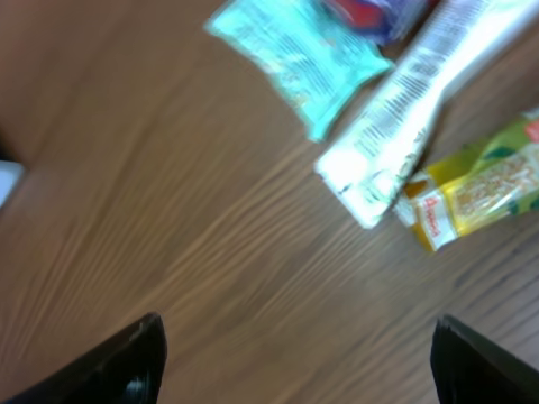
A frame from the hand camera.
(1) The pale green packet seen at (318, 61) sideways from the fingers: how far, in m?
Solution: right 0.015
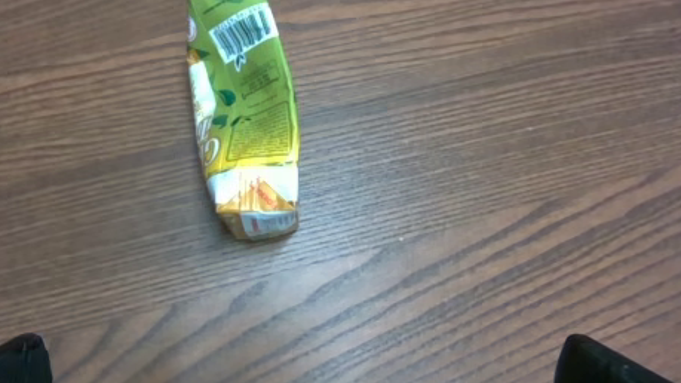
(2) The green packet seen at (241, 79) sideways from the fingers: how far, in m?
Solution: left 0.026
